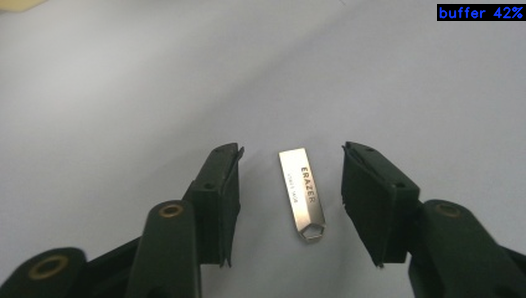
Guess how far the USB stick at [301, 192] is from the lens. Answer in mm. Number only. 114
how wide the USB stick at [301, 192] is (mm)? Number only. 12
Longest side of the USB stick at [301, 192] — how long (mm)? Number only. 39
